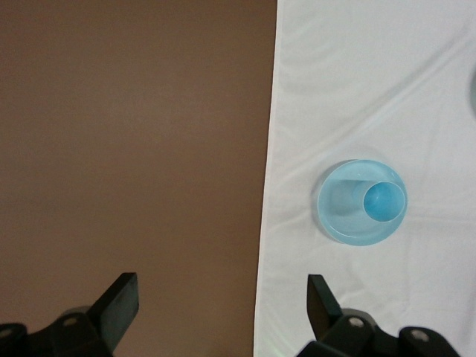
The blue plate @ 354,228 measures 17 centimetres across.
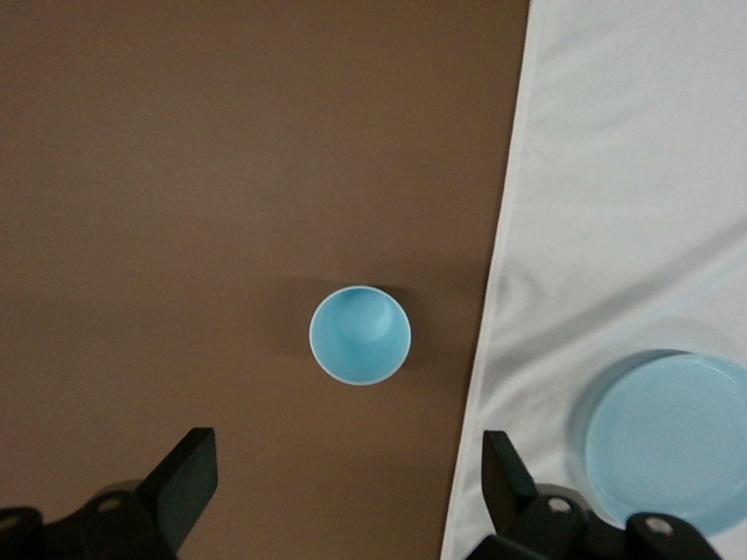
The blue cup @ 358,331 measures 9 centimetres across.
